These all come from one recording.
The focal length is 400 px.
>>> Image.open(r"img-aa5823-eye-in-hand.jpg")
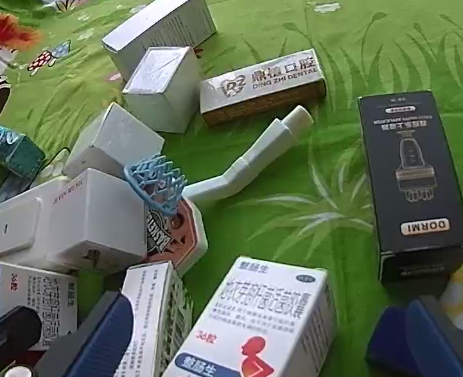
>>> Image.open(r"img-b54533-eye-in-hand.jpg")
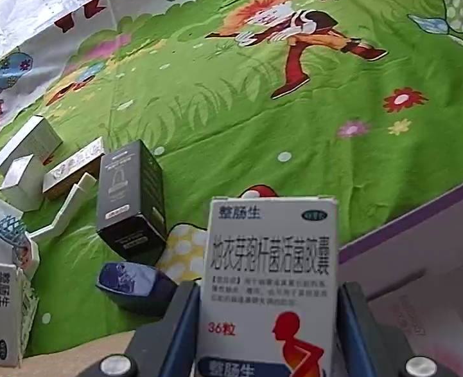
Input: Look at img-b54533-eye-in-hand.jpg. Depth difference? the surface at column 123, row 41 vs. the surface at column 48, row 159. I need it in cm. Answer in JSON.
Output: {"value_cm": 16.9}
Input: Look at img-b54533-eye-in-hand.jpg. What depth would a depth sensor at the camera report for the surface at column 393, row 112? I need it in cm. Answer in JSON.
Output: {"value_cm": 28.3}
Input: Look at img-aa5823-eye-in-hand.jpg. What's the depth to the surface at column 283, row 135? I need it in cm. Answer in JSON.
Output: {"value_cm": 21.3}
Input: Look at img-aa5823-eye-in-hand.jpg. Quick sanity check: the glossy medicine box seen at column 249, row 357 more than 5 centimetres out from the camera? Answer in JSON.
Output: {"value": true}
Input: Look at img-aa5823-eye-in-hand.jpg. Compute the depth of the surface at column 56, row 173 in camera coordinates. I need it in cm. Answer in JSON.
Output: {"value_cm": 28.1}
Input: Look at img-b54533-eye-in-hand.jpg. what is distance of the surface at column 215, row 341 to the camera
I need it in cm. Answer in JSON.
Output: {"value_cm": 10.3}
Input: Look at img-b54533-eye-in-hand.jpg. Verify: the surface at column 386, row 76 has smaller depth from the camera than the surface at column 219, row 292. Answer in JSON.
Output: {"value": false}
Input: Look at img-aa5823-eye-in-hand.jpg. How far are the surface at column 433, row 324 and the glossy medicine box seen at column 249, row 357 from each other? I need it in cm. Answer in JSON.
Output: {"value_cm": 6.2}
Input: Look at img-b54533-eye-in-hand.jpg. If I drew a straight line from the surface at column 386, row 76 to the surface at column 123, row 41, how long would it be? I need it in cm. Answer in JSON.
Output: {"value_cm": 45.7}
